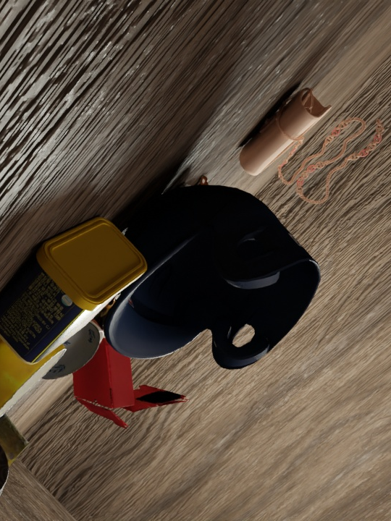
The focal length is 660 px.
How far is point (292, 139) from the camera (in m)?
1.08
